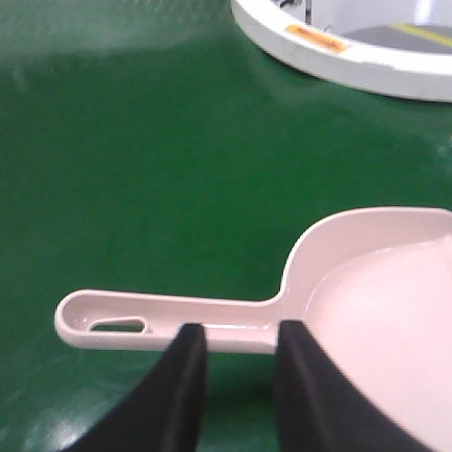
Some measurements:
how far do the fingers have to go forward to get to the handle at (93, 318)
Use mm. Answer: 143
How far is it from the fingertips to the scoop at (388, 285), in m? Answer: 0.287
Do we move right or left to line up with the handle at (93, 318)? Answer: left
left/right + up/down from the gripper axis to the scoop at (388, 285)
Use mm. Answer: right: 114, down: 111
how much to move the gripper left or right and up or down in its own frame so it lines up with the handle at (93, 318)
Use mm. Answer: left: 78, down: 77
